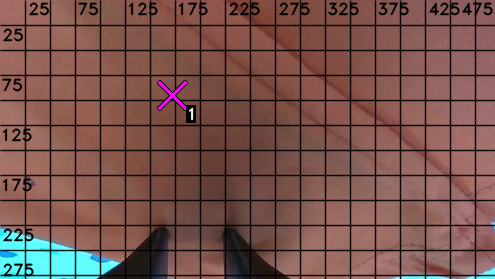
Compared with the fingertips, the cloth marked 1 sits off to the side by 5 mm to the left.
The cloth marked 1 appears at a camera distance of 98 mm.
